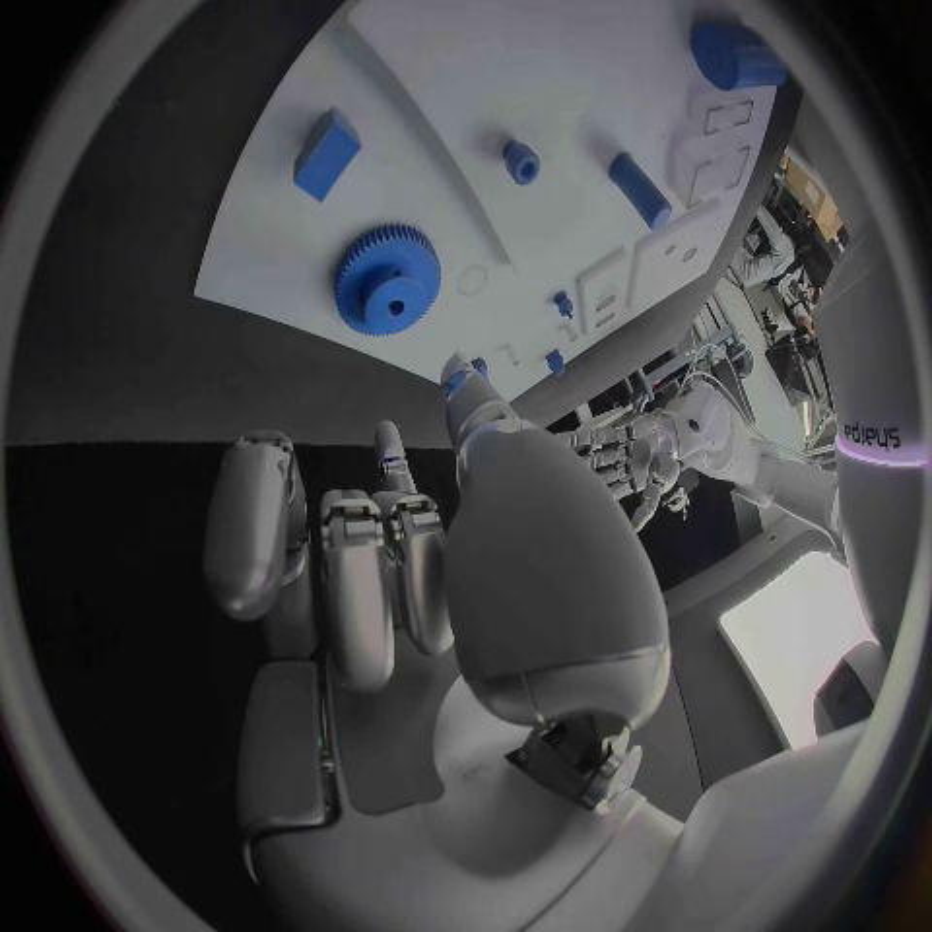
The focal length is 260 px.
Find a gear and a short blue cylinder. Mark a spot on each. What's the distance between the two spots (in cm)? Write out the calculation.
Gear: at (389, 276), depth ≈ 11.2 cm
Short blue cylinder: at (651, 214), depth ≈ 8.5 cm
Difference across the image ≈ 13.2 cm
Depth difference = 11.2 - 8.5 = 2.7 cm
Total distance = √(difference across the image² + depth difference²) = √(13.2² + 2.7²) = 13.5 cm
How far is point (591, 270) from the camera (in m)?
0.189
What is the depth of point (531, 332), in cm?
25.1
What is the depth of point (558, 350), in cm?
30.4
